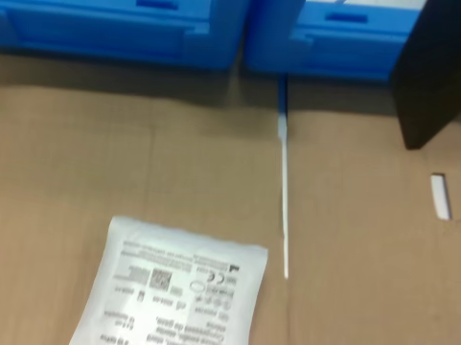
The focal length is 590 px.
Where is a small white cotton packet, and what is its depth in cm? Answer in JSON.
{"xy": [171, 309], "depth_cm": 25.1}
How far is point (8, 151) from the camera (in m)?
0.32
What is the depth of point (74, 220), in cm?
30.1
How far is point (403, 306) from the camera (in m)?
0.28
